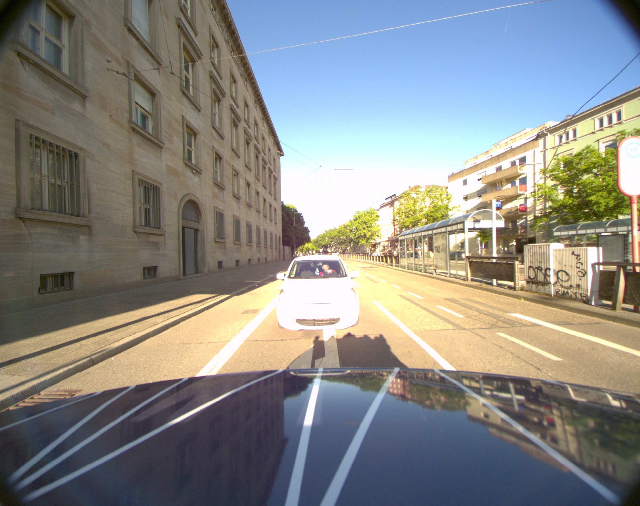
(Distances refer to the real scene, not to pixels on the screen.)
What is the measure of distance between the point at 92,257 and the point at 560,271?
13676mm

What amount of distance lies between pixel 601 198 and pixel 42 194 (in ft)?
112

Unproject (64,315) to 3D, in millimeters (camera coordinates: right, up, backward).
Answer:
(-6590, -1539, -5773)

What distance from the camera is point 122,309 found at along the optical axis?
6432 millimetres

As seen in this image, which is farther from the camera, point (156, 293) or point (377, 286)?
point (377, 286)

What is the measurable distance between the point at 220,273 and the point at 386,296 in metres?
12.5

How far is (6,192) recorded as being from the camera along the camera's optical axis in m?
5.33

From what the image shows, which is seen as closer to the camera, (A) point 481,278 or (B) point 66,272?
(B) point 66,272

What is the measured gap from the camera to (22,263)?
558 centimetres

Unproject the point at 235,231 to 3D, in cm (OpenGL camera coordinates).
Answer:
(-725, 201, -1911)

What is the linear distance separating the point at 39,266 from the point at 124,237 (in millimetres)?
2765

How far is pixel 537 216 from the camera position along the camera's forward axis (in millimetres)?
24482

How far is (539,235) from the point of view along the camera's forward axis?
28.9 metres

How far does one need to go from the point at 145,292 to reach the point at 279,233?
99.7 feet

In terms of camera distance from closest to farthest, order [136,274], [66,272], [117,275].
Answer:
[66,272]
[117,275]
[136,274]

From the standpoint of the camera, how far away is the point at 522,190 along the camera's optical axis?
2989 cm

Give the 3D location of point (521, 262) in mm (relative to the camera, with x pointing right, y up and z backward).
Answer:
(6021, -207, -6768)

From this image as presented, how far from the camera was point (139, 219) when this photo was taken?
9.10 meters

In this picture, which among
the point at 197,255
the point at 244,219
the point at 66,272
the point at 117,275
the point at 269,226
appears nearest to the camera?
the point at 66,272

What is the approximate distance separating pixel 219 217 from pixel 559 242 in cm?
3754

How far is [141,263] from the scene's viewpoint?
30.3 ft

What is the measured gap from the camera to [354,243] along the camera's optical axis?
77.7m

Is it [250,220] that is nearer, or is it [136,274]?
[136,274]
